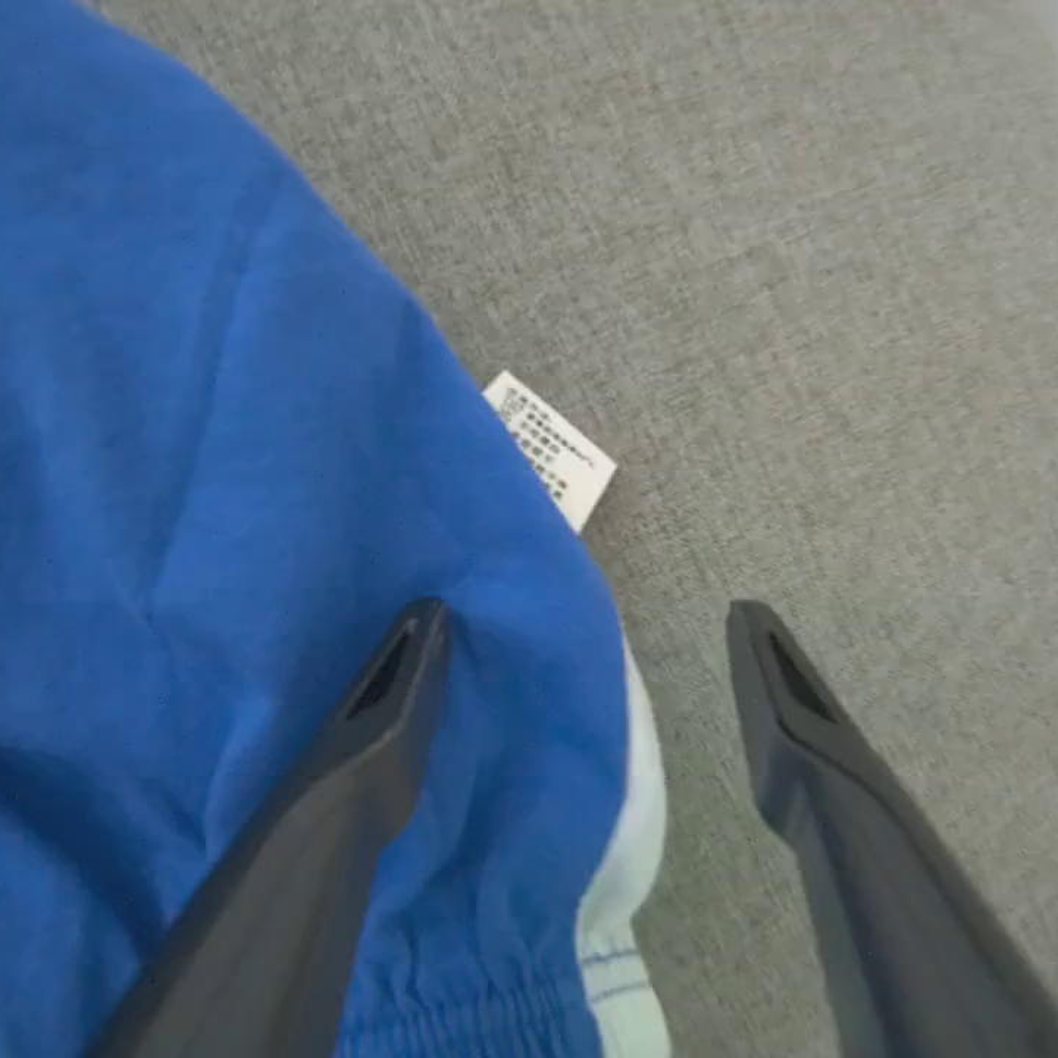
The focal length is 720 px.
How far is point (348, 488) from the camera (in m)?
0.103
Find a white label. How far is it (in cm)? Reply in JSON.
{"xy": [551, 450], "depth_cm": 12.9}
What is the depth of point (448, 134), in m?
0.131
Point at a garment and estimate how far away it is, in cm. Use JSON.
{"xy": [21, 516], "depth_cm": 9.8}
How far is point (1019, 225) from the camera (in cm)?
16.9
